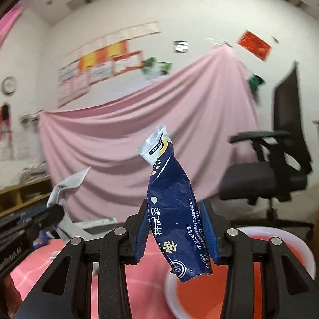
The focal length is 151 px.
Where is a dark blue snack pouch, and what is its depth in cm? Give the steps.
Position in the image: (173, 203)
Edges: (148, 209), (194, 197)
Apparent span = √((194 - 148)² + (209 - 197)²) = 48 px
Actual span ≈ 3.5 cm
Distance = focal length × actual span / apparent span = 151 × 3.5 / 48 = 11.0 cm
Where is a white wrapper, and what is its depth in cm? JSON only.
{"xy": [65, 189], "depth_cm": 14.0}
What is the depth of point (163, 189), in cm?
11.5
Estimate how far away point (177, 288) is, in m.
0.197
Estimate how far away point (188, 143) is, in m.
1.063
